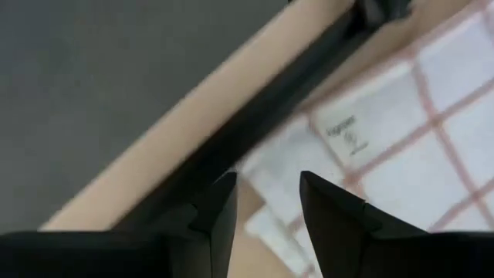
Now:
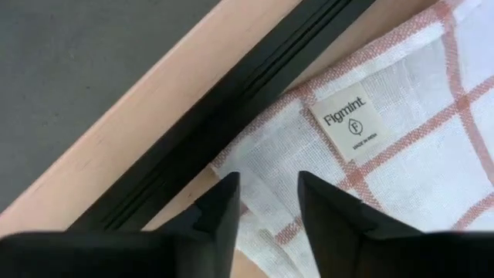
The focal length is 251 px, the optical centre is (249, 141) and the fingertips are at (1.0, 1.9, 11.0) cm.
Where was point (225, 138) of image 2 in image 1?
[245, 148]
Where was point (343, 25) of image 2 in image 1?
[335, 64]
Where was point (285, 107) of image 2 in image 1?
[293, 126]
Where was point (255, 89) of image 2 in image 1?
[272, 111]
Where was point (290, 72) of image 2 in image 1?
[296, 100]
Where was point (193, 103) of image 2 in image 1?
[222, 122]
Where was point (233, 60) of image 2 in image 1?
[255, 91]
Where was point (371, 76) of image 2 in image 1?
[360, 101]
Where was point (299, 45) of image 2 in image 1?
[301, 80]
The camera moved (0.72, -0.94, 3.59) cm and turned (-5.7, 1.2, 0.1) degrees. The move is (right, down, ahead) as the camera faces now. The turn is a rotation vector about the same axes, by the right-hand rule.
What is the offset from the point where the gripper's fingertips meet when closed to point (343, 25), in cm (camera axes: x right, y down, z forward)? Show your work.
In image 1: (335, 64)
Lens distortion: small
With the camera's turn undone = (335, 64) rotated by (5.7, -1.2, -0.1) degrees = (332, 36)
Shift in x = 332 - 343 = -11 px
Pixels from centre = 332 - 249 = 83 px
Depth = (focal length * move right - pixels from centre * move ahead) / shift = (251 * 0.72 - 83 * 3.59) / (-11) = (180.72 - 297.97) / (-11) = -117.25 / (-11) = 10.7 cm
Right of the camera = (x - centre x) * depth / focal length = (343 - 249) * 10.7 / 251 = 4.0 cm
Down from the camera = (y - centre y) * depth / focal length = (25 - 141) * 10.7 / 251 = -4.9 cm
From the fingertips = (right, down, depth) - fingertips = (4.0, -4.9, 10.7) - (1.0, 1.9, 11.0) = (3.0, -6.8, -0.3) cm
Would closing now pinch that exact spot? no
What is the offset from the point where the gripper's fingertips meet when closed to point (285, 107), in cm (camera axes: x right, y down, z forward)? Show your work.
In image 1: (293, 126)
Lens distortion: small
With the camera's turn undone = (293, 126) rotated by (5.7, -1.2, -0.1) degrees = (288, 101)
Shift in y = 101 - 107 = -6 px, too small to triangulate
Depth by eye ≈ 12.2 cm
Right of the camera = (x - centre x) * depth / focal length = (285 - 249) * 12.2 / 251 = 1.7 cm
Down from the camera = (y - centre y) * depth / focal length = (107 - 141) * 12.2 / 251 = -1.7 cm
From the fingertips = (right, down, depth) - fingertips = (1.7, -1.7, 12.2) - (1.0, 1.9, 11.0) = (0.7, -3.6, 1.2) cm
Would closing now pinch that exact spot? no
